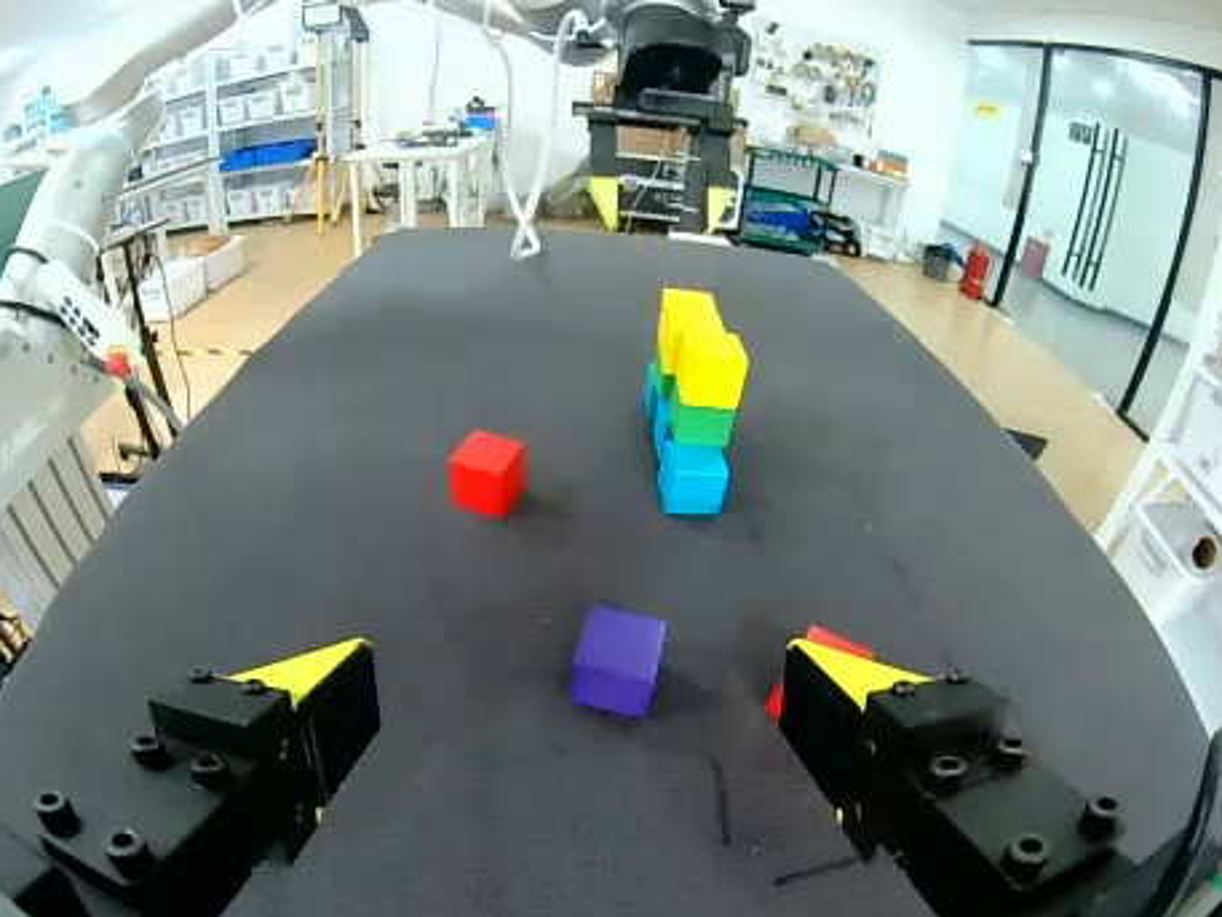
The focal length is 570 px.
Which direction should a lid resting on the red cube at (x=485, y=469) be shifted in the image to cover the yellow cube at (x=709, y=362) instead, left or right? right
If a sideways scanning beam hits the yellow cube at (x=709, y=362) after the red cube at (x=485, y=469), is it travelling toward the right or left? right
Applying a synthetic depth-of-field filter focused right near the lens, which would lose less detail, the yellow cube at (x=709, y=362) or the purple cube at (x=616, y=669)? the purple cube
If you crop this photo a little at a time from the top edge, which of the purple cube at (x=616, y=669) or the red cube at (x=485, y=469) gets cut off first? the red cube
